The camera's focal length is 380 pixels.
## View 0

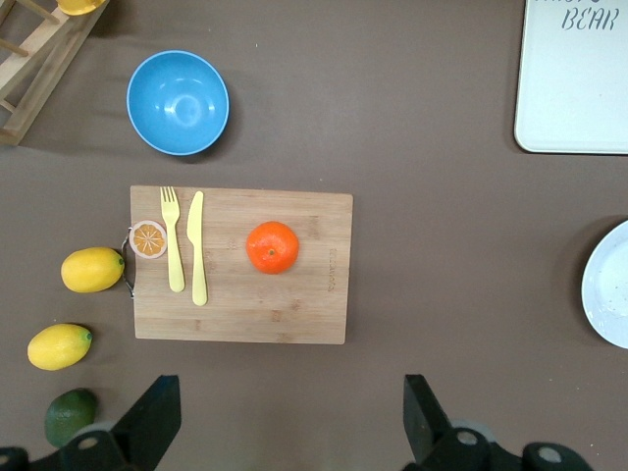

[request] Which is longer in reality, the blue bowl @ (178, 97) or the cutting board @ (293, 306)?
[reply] the cutting board
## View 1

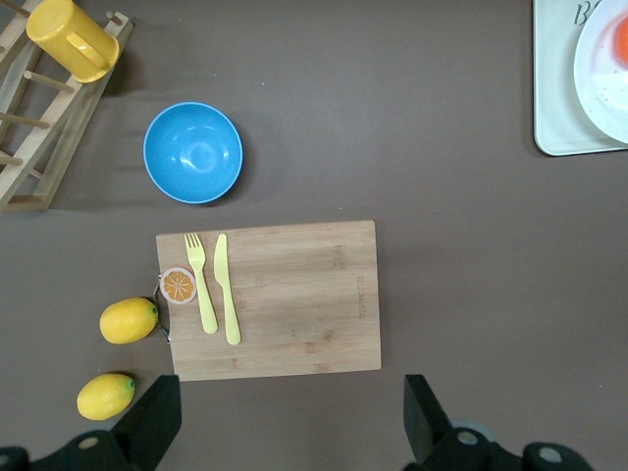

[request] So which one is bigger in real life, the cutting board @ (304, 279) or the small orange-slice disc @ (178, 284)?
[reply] the cutting board
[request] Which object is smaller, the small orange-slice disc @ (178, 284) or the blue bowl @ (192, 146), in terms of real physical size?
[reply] the small orange-slice disc
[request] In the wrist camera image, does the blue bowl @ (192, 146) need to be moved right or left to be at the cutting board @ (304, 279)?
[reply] right
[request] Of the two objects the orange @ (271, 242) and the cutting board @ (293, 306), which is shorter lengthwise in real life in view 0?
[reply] the orange
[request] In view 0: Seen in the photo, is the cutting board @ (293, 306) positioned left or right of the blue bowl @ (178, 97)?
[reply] right
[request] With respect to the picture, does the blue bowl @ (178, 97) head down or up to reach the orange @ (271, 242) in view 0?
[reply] down
